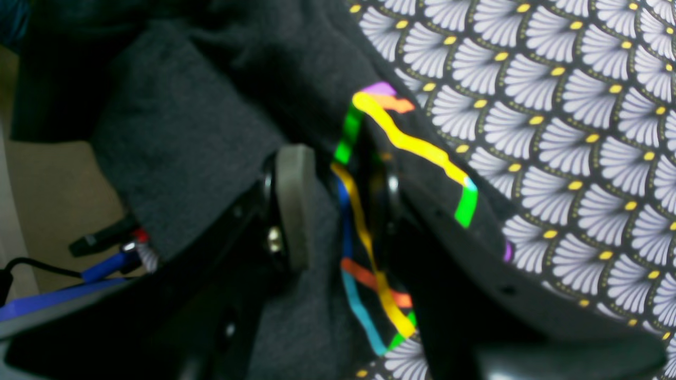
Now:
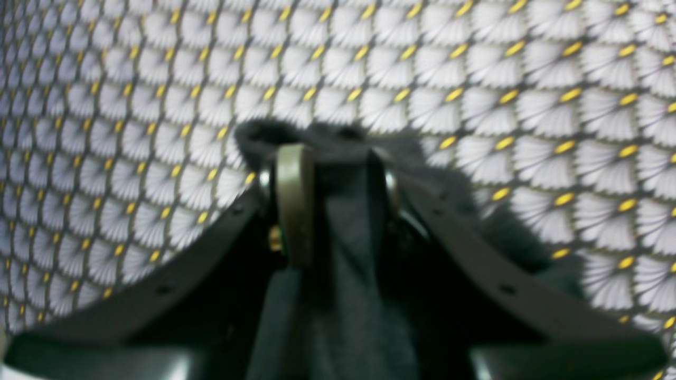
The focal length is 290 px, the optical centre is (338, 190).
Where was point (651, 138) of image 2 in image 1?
out of view
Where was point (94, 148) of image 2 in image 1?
out of view
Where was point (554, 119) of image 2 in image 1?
out of view
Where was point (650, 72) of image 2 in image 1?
out of view
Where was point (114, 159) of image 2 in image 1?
out of view
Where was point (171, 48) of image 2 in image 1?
out of view
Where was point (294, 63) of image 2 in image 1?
out of view
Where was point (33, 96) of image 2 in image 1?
out of view
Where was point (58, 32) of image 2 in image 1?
out of view
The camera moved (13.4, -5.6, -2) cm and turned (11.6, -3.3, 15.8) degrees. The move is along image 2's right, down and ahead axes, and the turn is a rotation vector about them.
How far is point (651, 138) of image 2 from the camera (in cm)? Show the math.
Match in image 1: out of view, so can't triangulate
Depth by eye: about 14.0 cm
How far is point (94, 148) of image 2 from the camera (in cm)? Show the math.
Match in image 1: out of view, so can't triangulate
Depth by eye: about 20.6 cm
